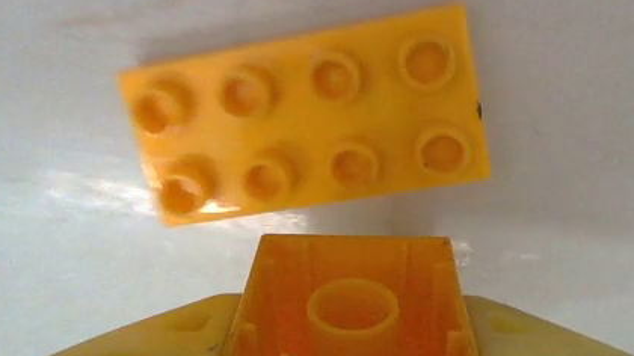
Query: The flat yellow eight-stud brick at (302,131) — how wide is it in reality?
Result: 3.1 centimeters.
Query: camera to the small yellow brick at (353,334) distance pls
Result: 8.1 centimeters.
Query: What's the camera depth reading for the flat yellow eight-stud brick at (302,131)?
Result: 10.5 centimeters.
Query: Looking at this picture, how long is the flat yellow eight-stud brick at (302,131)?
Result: 6.2 centimeters.
